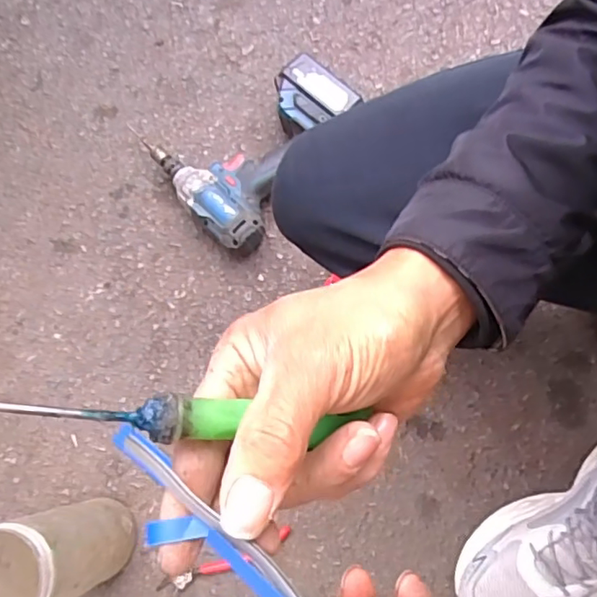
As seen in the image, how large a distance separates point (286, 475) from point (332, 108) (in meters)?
0.553

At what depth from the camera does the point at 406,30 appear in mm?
769

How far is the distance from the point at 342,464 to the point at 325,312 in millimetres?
61

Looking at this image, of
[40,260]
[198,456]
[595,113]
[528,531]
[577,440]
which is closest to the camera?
[198,456]

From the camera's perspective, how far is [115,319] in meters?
0.700

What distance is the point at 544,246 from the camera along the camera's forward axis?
26.6 cm

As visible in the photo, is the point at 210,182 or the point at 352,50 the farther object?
the point at 352,50

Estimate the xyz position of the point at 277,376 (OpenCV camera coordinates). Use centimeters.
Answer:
(-0.8, 2.9, 21.1)

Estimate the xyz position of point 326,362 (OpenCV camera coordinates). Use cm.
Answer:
(1.1, 2.4, 21.1)

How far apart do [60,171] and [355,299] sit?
2.086 feet

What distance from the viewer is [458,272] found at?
0.247 metres

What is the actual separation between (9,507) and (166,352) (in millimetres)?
242

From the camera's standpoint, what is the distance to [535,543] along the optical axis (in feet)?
1.763

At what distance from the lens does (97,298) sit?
0.706m

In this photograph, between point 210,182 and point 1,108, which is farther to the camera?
point 1,108

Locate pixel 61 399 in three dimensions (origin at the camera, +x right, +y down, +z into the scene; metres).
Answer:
(-0.281, 0.120, 0.681)

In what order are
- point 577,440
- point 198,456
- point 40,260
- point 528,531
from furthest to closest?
point 40,260 → point 577,440 → point 528,531 → point 198,456

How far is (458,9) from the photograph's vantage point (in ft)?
2.539

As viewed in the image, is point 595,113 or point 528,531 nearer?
point 595,113

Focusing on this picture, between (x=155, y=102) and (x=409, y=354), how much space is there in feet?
2.146

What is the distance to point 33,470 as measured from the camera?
66.5 centimetres

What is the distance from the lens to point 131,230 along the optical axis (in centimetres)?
72.0

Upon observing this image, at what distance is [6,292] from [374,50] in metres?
0.582
